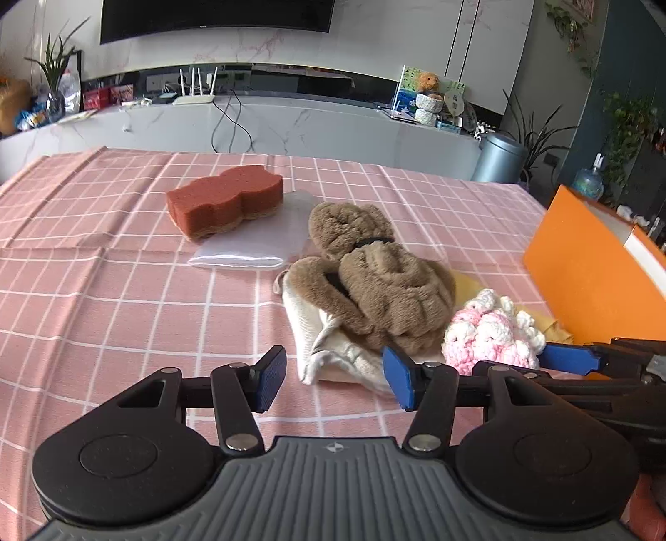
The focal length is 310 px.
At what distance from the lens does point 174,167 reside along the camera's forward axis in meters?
0.393

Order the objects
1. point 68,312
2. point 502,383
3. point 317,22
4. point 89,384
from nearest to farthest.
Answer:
1. point 502,383
2. point 89,384
3. point 68,312
4. point 317,22

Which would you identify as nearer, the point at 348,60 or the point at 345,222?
the point at 345,222

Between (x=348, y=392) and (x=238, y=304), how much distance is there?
4.14 inches

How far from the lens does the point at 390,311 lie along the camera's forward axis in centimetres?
18.7

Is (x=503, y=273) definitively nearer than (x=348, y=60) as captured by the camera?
Yes

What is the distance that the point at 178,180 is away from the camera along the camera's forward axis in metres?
0.362

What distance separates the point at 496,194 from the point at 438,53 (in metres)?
1.335

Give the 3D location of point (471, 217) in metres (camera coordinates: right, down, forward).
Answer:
(0.200, -0.090, 0.416)

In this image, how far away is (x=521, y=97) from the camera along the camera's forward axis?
147.2cm

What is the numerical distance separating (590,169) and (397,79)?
1.841 meters

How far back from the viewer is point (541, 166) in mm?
1830

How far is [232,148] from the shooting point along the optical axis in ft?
4.322

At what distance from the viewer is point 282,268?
0.263 metres

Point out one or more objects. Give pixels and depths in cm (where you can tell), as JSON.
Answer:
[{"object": "clear plastic bag", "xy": [258, 246]}, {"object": "rust-red sponge", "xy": [225, 200], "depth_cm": 26.6}, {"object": "orange box", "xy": [591, 266], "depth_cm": 22.7}, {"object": "cream cloth bag", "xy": [333, 346], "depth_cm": 18.5}, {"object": "brown plush toy", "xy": [375, 275], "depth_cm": 20.0}]

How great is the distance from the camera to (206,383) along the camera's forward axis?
0.089 meters

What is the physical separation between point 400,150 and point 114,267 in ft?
4.805

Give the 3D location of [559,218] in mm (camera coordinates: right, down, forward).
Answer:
(255, -69, 279)
